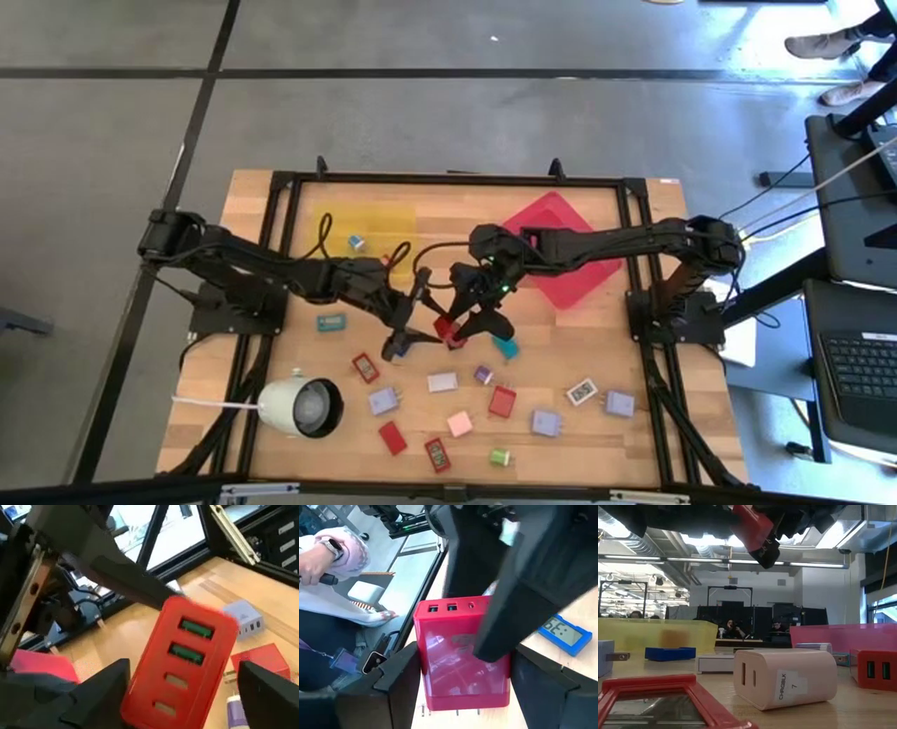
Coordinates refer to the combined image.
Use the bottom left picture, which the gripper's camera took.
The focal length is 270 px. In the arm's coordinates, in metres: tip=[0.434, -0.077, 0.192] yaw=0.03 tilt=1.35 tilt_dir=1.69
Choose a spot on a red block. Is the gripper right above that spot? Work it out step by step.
Red block: pixel (180, 667)
Where the gripper would land: (183, 671)
Offset right in the image ≈ 0.004 m
Offset up in the image ≈ -0.014 m
Image right, in the arm's axes = (cos(yaw), sin(yaw)) = (cos(0.03), sin(0.03)) = (1.000, 0.030)
Image up, in the arm's axes = (-sin(yaw), cos(yaw)) = (-0.030, 1.000)
Move = offset right × image right + offset up × image up = 0.004 × (1.000, 0.030) + (-0.014) × (-0.030, 1.000) = (0.004, -0.014) m
Goal = tip + move = (0.434, -0.077) + (0.004, -0.014) = (0.438, -0.091) m
Distance to move = √(0.004² + (-0.014)²) = 0.015 m
Lined up (within 0.02 m)? 0.015 < 0.02, so yes
